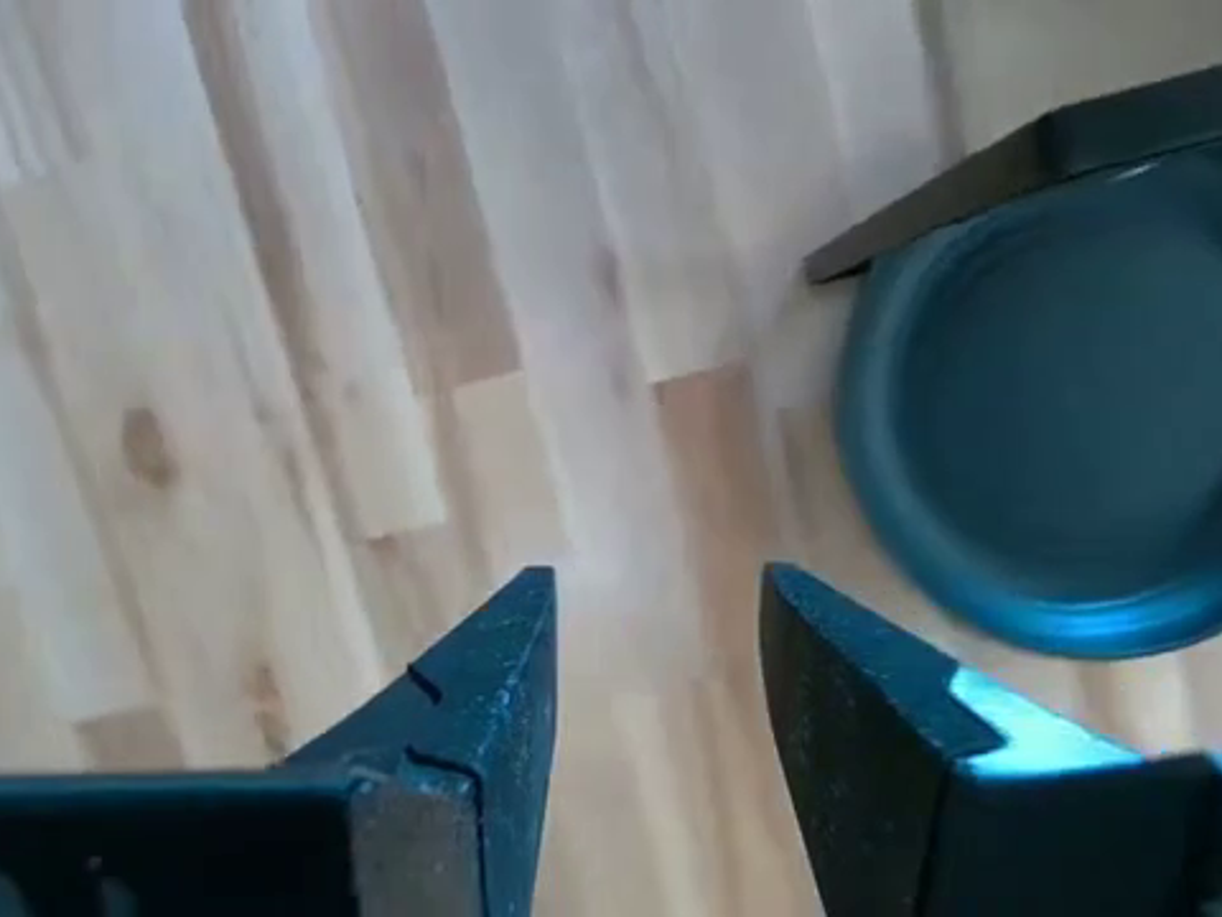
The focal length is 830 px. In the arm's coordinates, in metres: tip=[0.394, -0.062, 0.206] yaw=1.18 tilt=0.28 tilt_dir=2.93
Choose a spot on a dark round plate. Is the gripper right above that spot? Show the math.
Dark round plate: at (1111, 411)
Going straight down, the gripper lands at: (640, 461)
Error right in the picture ~ 0.179 m
Error up in the picture ~ 0.021 m
Picture right, in the arm's axes = (cos(yaw), sin(yaw)) = (cos(1.18), sin(1.18)) = (0.381, 0.925)
Picture up, in the arm's axes = (-sin(yaw), cos(yaw)) = (-0.925, 0.381)
Move = error right * picture right + error up * picture up = 0.179 * (0.381, 0.925) + 0.021 * (-0.925, 0.381) = (0.049, 0.174) m
Goal = tip + move = (0.394, -0.062) + (0.049, 0.174) = (0.443, 0.112) m
Length of the move = sqrt(0.049**2 + 0.174**2) = 0.181 m
Lined up (within 0.02 m)? 0.181 >= 0.02, so no
